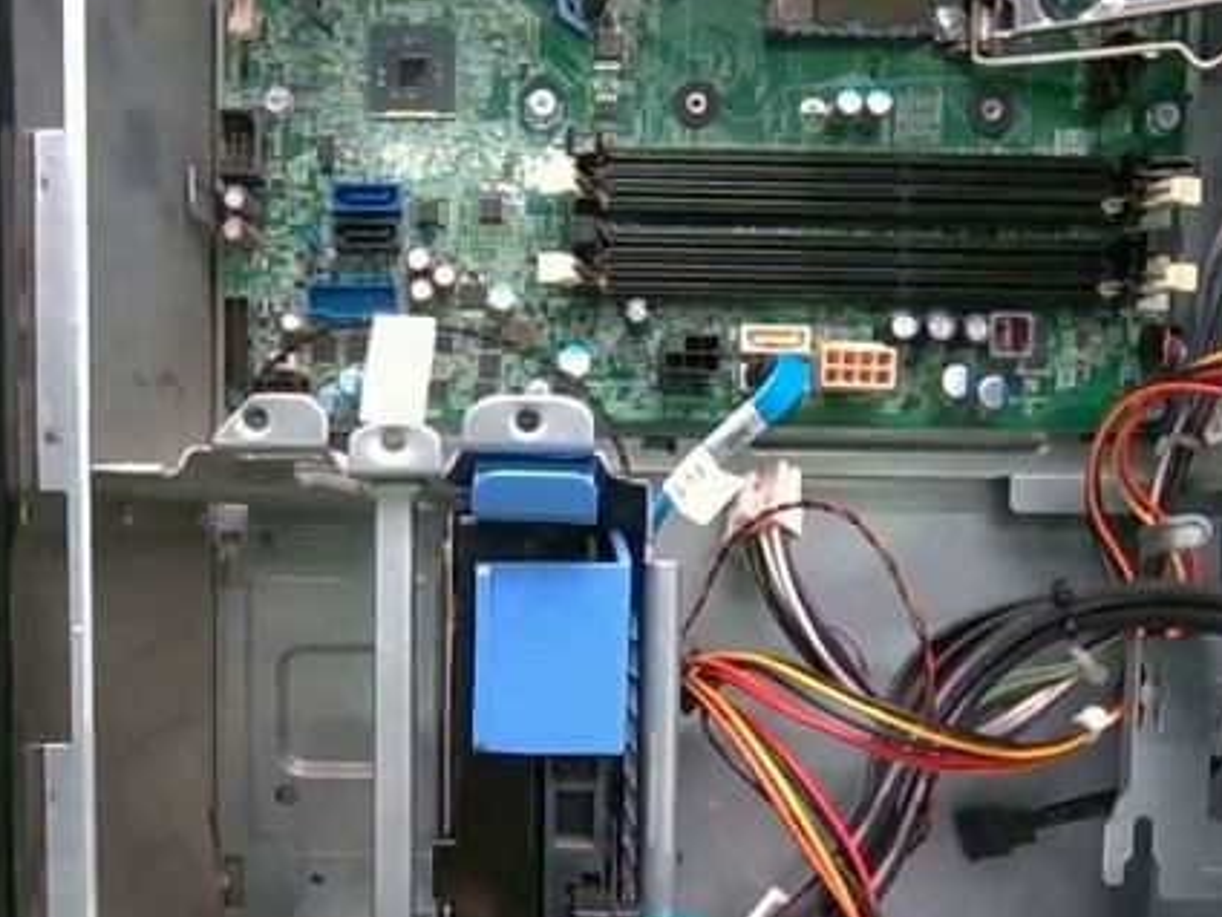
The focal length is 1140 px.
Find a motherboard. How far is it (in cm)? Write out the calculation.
Position in the image: (661, 145)
Edges: (217, 168), (1180, 168)
Size in pixels = 1180 − 217 = 963 px
Actual size ≈ 23.3 cm
Distance from the camera = focal length × actual size / size in pixels = 1140 × 23.3 / 963 = 27.6 cm
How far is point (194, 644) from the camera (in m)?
0.281
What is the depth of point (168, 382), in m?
0.249
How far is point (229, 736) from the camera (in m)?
0.306
